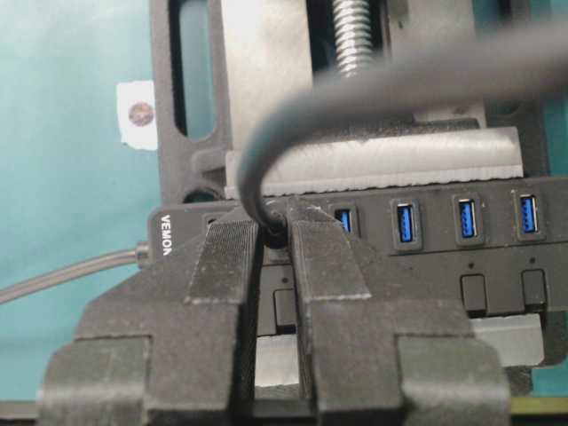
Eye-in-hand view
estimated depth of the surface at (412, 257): 19.0 centimeters
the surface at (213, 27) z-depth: 24.2 centimeters
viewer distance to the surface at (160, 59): 24.4 centimeters
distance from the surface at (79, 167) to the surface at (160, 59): 5.8 centimeters
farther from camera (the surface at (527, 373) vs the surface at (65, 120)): the surface at (65, 120)
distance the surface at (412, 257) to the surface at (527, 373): 5.6 centimeters
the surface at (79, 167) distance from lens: 24.8 centimeters
